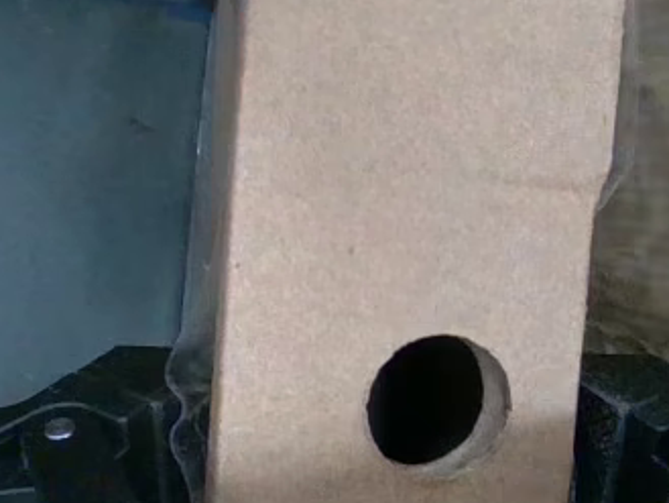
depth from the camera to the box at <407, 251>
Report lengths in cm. 11.8 centimetres
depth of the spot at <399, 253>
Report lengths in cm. 11.8 centimetres
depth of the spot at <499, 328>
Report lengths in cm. 12.2 centimetres
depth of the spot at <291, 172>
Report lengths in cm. 11.4 centimetres
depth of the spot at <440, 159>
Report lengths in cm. 11.8 centimetres
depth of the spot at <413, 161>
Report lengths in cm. 11.8 centimetres
